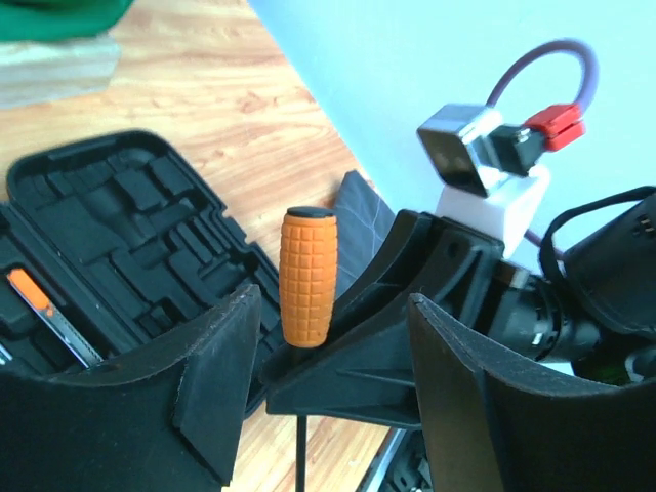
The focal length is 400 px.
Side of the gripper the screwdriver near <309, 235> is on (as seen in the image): left
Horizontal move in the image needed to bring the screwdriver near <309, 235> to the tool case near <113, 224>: left.
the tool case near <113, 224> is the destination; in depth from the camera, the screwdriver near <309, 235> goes farther
